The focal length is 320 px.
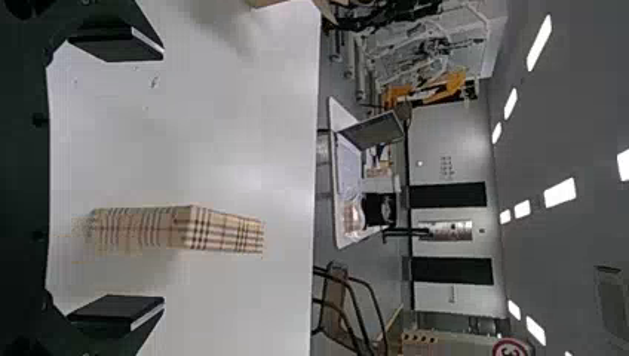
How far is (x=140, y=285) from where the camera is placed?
0.986 feet

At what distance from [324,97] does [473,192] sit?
26.827ft

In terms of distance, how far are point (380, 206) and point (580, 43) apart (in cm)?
394.5

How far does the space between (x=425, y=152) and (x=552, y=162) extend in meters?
5.73

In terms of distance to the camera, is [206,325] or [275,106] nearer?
[206,325]

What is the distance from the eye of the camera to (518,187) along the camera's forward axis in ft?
23.85

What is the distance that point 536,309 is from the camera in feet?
20.40

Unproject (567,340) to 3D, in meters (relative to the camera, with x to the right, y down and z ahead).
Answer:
(3.657, 2.422, 4.718)

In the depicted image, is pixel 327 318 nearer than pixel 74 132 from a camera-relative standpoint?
No

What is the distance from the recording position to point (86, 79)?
265 millimetres

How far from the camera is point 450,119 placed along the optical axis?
1044.8 centimetres

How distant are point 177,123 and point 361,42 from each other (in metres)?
4.88

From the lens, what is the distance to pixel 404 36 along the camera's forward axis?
491.1cm

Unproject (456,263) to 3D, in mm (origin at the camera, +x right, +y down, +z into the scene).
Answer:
(4227, 2690, 9933)

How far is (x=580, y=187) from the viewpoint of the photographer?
13.221ft

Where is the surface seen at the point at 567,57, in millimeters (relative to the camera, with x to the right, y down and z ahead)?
(3268, -1577, 4210)

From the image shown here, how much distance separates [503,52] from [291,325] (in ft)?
28.38

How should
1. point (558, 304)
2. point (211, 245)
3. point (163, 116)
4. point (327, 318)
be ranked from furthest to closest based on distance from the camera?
point (558, 304)
point (327, 318)
point (163, 116)
point (211, 245)

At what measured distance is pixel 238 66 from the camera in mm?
478

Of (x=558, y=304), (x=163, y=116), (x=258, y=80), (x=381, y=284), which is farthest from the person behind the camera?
(x=381, y=284)

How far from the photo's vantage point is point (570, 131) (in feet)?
13.94

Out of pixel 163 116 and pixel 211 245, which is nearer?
pixel 211 245

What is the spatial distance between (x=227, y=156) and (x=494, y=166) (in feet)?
35.41
